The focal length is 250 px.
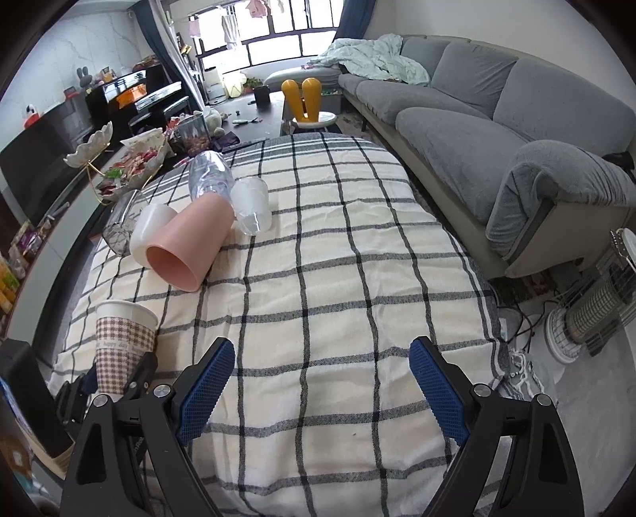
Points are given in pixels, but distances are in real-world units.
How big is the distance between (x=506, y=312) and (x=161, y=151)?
1199mm

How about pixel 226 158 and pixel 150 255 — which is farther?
pixel 226 158

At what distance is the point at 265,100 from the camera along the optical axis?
1.078 meters

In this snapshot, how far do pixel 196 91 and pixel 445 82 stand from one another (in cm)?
295.0

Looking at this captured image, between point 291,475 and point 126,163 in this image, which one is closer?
point 291,475

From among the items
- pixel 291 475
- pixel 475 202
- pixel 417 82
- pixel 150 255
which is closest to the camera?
pixel 291 475

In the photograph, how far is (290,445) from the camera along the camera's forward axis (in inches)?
5.94

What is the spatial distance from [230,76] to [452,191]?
451.5cm

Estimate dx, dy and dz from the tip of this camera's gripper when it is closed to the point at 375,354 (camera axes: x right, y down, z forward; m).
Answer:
(0.043, 0.029, 0.062)

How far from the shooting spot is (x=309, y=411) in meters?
0.168

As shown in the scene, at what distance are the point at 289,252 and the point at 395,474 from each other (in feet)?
0.783

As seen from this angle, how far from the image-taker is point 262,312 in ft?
0.739

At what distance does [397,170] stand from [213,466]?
438 mm

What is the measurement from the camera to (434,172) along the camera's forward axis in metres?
0.741

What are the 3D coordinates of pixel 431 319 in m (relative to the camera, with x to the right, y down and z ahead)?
(0.099, 0.042, 0.203)

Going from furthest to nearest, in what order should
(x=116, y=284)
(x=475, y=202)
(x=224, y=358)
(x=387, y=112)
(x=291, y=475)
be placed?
(x=387, y=112) → (x=475, y=202) → (x=116, y=284) → (x=291, y=475) → (x=224, y=358)

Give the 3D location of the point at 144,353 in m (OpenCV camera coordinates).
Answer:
(-0.156, 0.071, 0.167)

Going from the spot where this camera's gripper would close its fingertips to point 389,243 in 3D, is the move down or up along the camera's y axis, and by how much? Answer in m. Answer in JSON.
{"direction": "up", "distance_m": 0.069}

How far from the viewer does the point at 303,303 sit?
0.747 ft

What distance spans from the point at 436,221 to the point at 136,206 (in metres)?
0.438

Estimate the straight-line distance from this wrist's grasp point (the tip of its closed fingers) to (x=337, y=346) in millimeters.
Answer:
75

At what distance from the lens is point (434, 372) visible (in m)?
0.085

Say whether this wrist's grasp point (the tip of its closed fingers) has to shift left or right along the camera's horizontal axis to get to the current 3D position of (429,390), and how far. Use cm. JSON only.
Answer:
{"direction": "right", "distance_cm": 4.4}

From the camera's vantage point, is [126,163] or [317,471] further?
[126,163]

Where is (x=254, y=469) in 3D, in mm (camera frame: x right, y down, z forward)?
(-52, 151, 139)

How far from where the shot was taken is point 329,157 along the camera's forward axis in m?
0.386

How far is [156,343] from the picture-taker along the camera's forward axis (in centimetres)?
21.1
